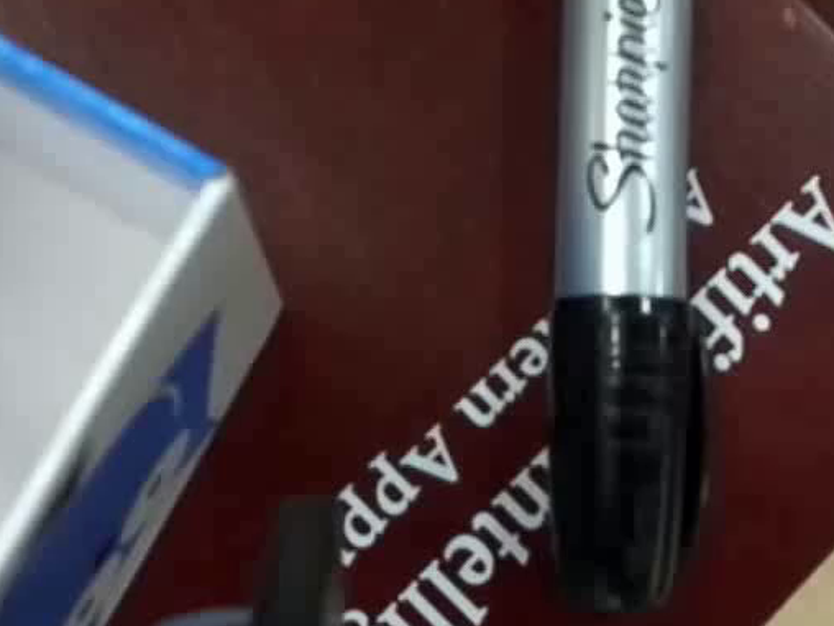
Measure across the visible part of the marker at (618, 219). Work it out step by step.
True size: about 2.0 cm
Opposite edges: (557, 219), (685, 219)
Apparent size = 685 - 557 = 128 px
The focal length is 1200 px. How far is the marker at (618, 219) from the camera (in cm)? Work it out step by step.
Distance from the camera = focal length * true size / apparent size = 1200 * 2.0 / 128 = 18.8 cm
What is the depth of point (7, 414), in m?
0.197
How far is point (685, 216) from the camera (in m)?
0.209
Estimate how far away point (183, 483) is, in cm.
19.9
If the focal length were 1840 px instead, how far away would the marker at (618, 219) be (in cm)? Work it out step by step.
Distance from the camera = focal length * true size / apparent size = 1840 * 2.0 / 128 = 28.8 cm
